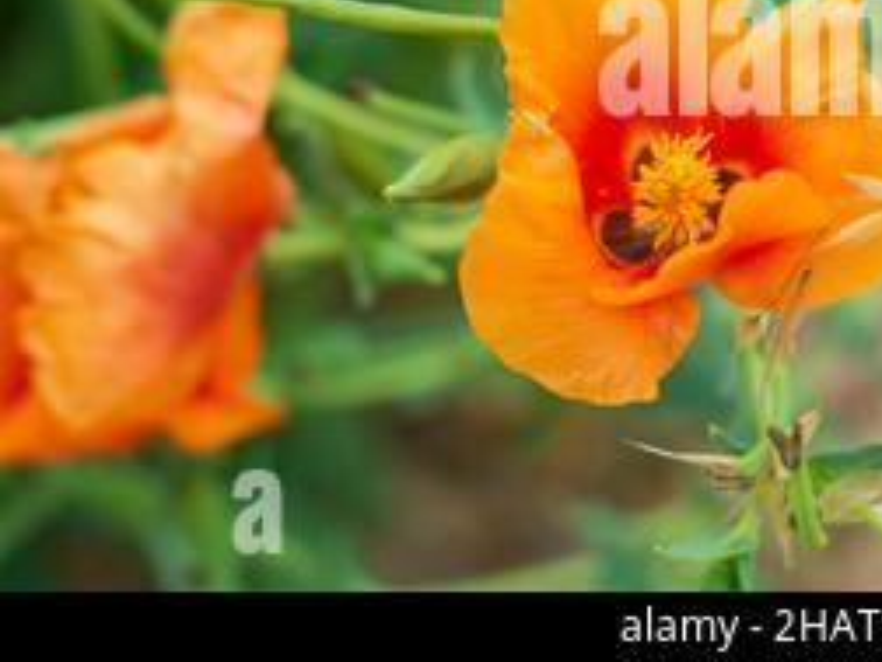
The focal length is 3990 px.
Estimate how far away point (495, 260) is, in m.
0.377
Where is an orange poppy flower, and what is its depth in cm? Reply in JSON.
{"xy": [673, 159], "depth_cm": 39.4}
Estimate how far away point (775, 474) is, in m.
0.390
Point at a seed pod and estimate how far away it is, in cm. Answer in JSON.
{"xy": [449, 173], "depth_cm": 39.8}
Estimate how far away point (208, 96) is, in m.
0.449
